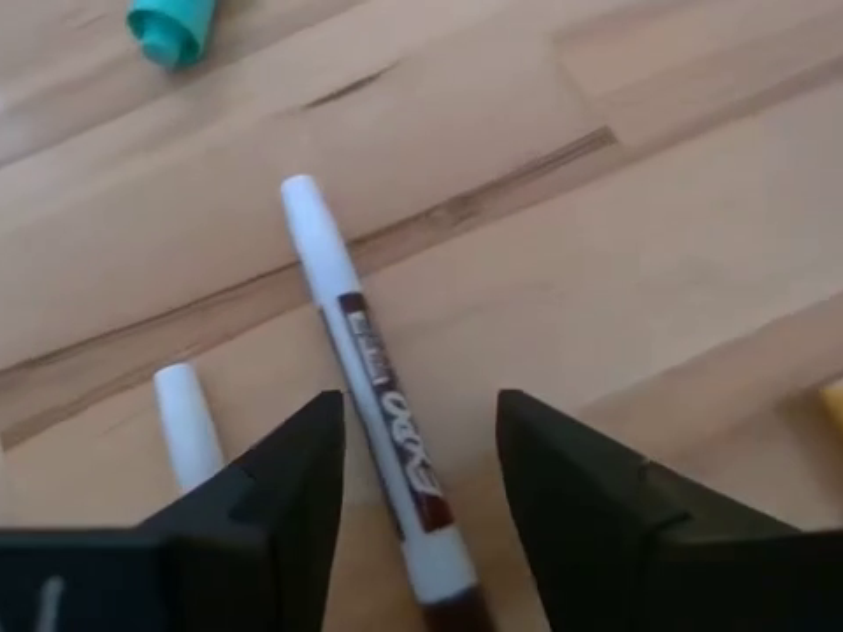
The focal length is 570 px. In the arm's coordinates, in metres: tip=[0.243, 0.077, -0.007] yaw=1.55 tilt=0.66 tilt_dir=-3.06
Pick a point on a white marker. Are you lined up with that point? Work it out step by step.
White marker: at (373, 390)
Going straight down, the gripper lands at: (426, 423)
Gap right in the image ≈ -0.010 m
Gap up in the image ≈ 0.007 m
Image right, in the arm's axes = (cos(yaw), sin(yaw)) = (cos(1.55), sin(1.55)) = (0.021, 1.000)
Image up, in the arm's axes = (-sin(yaw), cos(yaw)) = (-1.000, 0.021)
Move = gap right · image right + gap up · image up = -0.010 · (0.021, 1.000) + 0.007 · (-1.000, 0.021) = (-0.007, -0.010) m
Target = tip + move = (0.243, 0.077) + (-0.007, -0.010) = (0.236, 0.067) m
Distance to move = √((-0.007)² + (-0.010)²) = 0.012 m
Lined up (within 0.02 m)? 0.012 < 0.02, so yes
